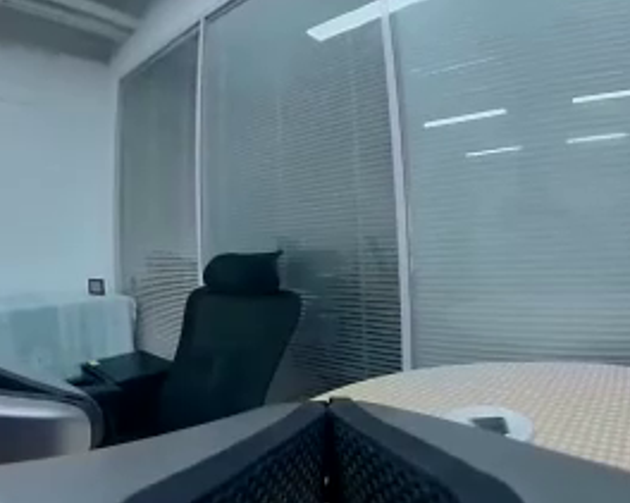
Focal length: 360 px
Report the depth value at the point at (x=65, y=75). No need to be exact.
=> I'd estimate 2.2 m.
What's the z-distance of the point at (x=63, y=261) from the camera? No need to be exact.
=> Approximately 2.2 m.
Tell me whether the point at (x=165, y=127) is closer to the camera than the point at (x=371, y=270). (Y/N)
=> N
Compute the depth of the point at (x=318, y=53) in camera coordinates. No need to be exact.
=> The camera is 1.3 m from the point at (x=318, y=53).
Less than 1 m between the lens and the point at (x=318, y=313)? (Y/N)
=> N
